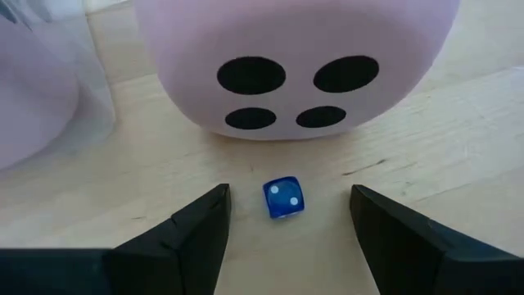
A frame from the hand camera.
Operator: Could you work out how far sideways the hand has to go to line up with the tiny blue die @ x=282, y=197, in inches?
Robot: left 0.1 inches
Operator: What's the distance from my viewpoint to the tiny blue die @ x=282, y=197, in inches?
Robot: ~4.3 inches
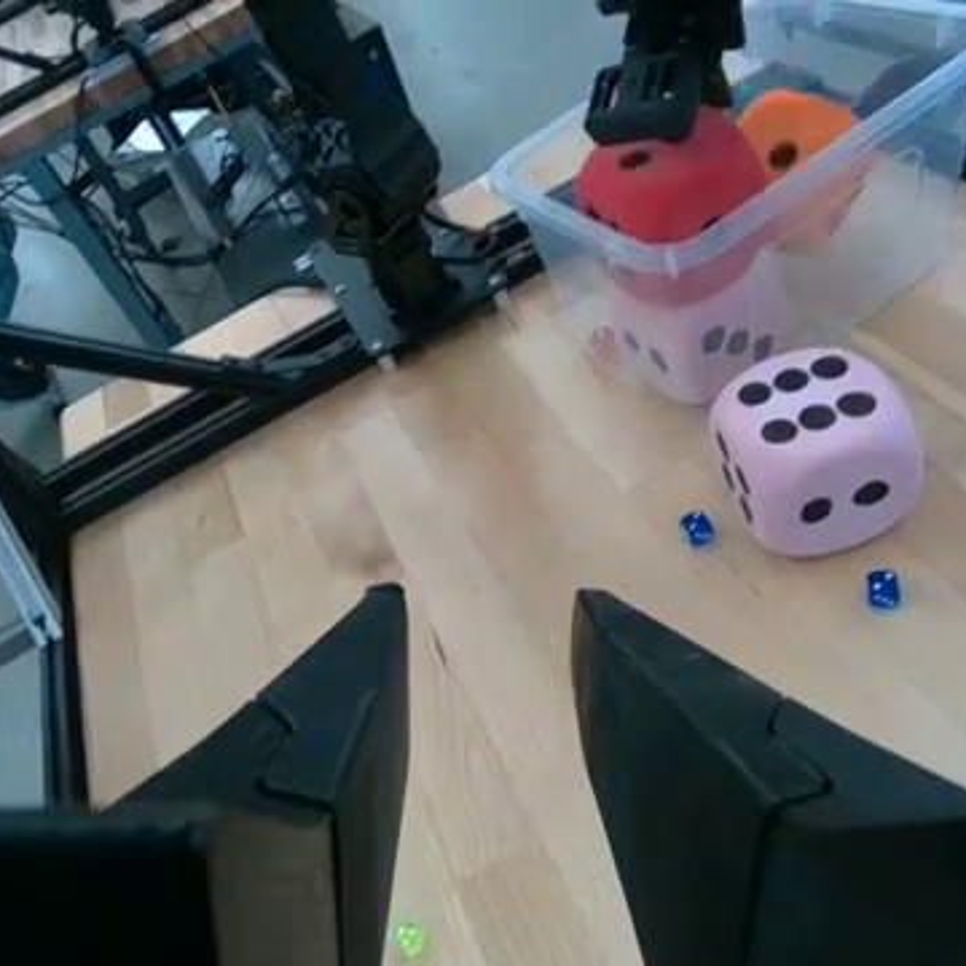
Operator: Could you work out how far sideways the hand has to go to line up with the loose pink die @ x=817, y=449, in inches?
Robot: right 7.0 inches
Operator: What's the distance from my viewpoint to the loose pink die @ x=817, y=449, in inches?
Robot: ~16.2 inches
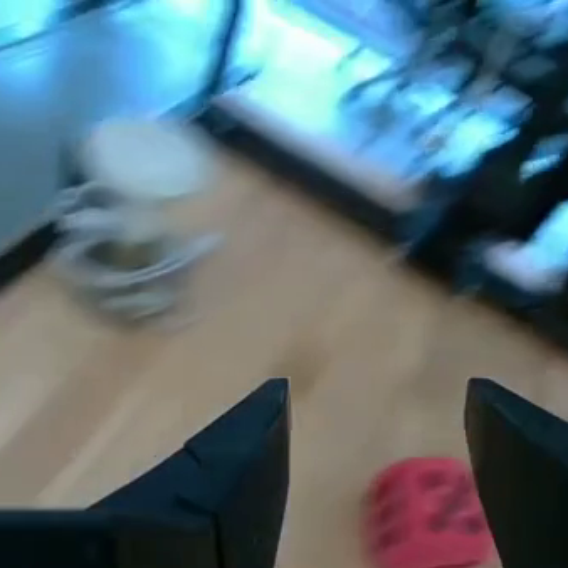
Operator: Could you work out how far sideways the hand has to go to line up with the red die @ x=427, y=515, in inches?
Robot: right 2.8 inches
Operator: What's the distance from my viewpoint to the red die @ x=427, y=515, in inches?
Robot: ~16.4 inches
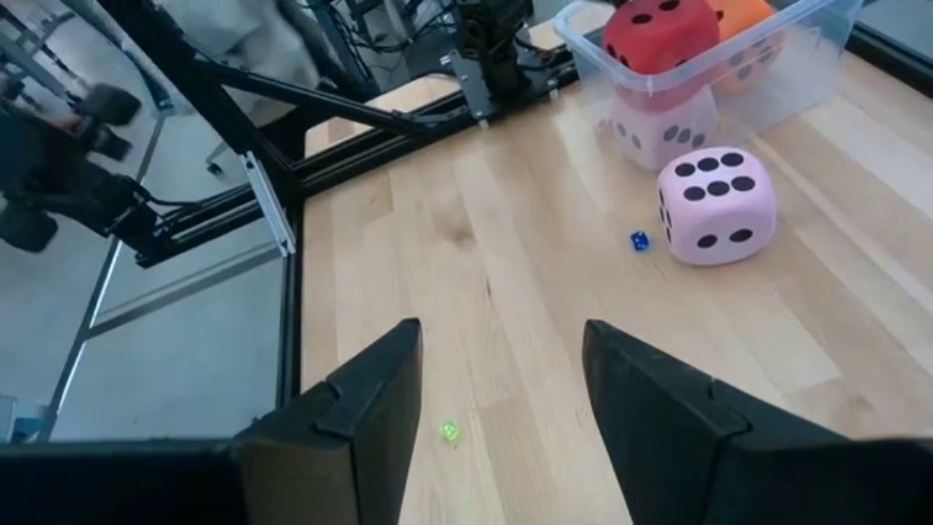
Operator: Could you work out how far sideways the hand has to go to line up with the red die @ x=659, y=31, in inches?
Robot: right 6.2 inches
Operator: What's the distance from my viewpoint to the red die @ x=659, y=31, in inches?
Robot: ~16.0 inches
